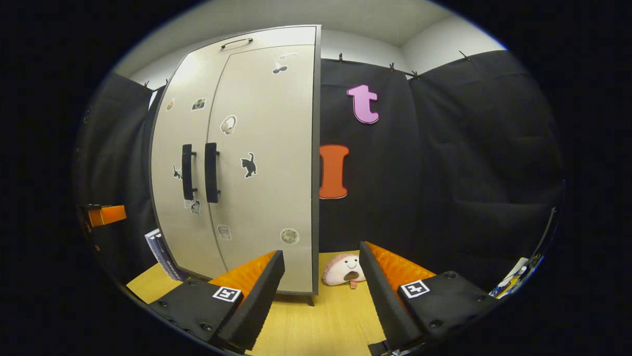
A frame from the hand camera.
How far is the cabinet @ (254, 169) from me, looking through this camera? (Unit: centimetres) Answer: 35.8 cm
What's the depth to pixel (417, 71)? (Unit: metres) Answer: 0.865 m
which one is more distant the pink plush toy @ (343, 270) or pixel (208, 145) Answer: The pink plush toy @ (343, 270)
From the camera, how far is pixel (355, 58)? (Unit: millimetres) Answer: 906 mm
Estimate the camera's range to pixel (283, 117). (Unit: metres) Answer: 0.366 m
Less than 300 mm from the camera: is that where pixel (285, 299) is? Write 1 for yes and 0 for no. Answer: 0
